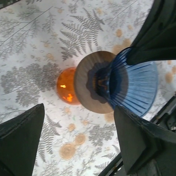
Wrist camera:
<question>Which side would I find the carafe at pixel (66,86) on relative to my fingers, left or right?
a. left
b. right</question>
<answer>a. left</answer>
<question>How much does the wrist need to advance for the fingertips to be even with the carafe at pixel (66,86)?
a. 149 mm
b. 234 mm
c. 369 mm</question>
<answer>a. 149 mm</answer>
